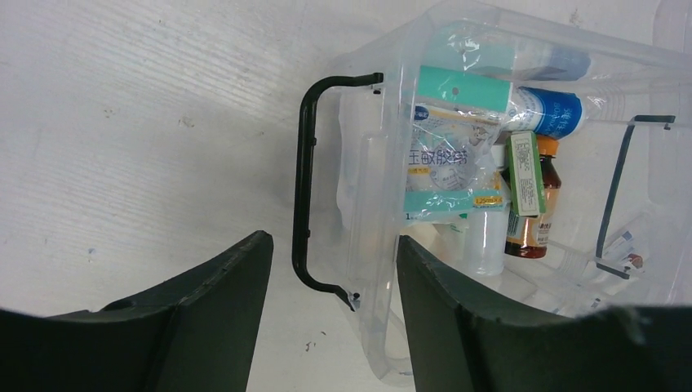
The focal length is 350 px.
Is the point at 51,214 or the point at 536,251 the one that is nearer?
the point at 51,214

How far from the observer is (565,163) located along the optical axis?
329 millimetres

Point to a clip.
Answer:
[303,163]

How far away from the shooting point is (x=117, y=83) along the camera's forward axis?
197 mm

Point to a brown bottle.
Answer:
[543, 216]

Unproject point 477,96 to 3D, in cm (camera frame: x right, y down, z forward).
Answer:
(8.3, -6.4, 21.8)

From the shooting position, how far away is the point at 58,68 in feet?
0.613

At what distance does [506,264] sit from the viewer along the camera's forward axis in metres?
0.324

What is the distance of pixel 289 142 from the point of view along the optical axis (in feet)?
0.781

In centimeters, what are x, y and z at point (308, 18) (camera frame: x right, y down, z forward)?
(-2.3, -11.6, 22.4)

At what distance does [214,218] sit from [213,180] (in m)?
0.026

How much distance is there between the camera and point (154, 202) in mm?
219

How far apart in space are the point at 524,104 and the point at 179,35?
217mm

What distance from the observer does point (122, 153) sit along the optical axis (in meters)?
0.207

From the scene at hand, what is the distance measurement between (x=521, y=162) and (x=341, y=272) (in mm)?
153

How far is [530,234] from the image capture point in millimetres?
276

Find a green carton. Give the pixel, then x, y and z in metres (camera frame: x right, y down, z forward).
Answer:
(522, 171), at (0.123, -0.020, 0.242)

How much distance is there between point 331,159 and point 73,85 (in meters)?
0.156

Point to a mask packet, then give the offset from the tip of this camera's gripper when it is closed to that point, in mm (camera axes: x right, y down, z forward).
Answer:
(445, 159), offset (66, -41, 62)

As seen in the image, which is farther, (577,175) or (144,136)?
(577,175)
